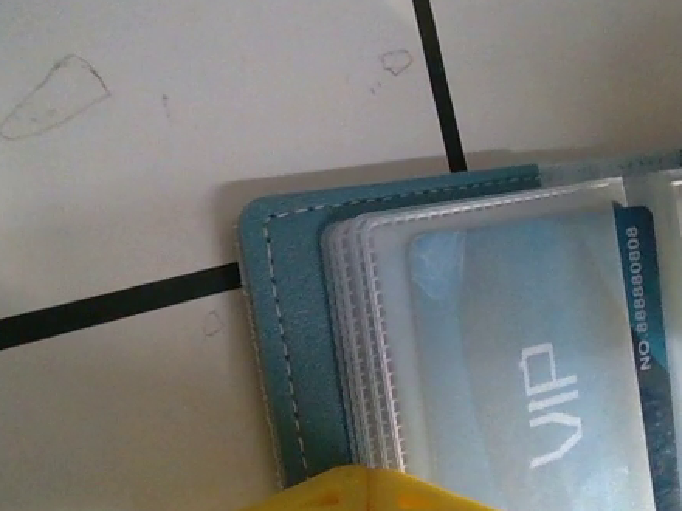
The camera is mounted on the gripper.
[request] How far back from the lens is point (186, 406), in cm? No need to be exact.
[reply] Looks like 9 cm.
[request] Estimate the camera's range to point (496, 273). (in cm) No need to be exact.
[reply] Roughly 10 cm.
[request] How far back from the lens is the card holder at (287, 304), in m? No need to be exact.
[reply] Around 0.09 m.
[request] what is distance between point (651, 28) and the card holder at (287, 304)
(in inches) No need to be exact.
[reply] My estimate is 4 in.
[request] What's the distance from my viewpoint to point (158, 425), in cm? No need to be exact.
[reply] It's 9 cm away.
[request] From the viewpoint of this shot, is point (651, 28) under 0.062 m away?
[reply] No
